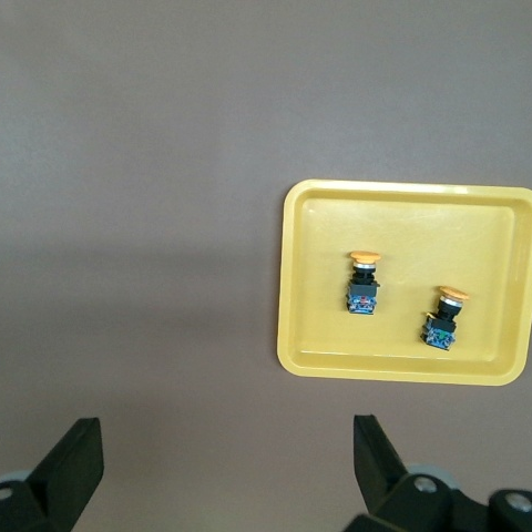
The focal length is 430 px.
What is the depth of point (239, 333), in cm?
60.8
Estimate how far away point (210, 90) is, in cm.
55.9
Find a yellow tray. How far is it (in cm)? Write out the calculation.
Pixel: (471, 238)
Edge pixels: (406, 381), (416, 184)
Size in the image = √((416 - 406)² + (381 - 184)²) = 197 px
Actual size ≈ 26.3 cm
Depth = focal length × actual size / size in the image = 430 × 26.3 / 197 = 57.4 cm
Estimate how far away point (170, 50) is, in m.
0.553
